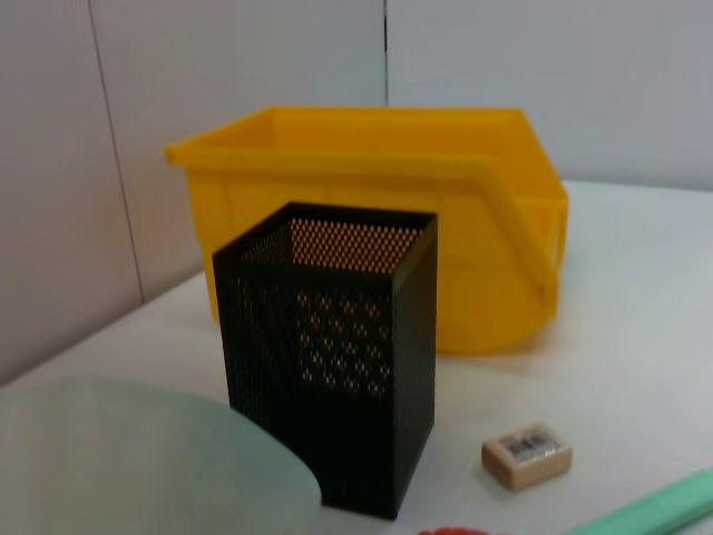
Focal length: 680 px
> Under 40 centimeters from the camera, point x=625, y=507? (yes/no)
yes
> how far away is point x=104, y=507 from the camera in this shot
Roughly 26.2 centimeters.
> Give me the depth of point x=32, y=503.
Depth: 26.3 centimeters.
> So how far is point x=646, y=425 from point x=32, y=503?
About 26.9 centimeters apart.
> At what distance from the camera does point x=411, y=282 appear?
It's roughly 25.6 centimeters from the lens.
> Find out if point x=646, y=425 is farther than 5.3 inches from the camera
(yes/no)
yes
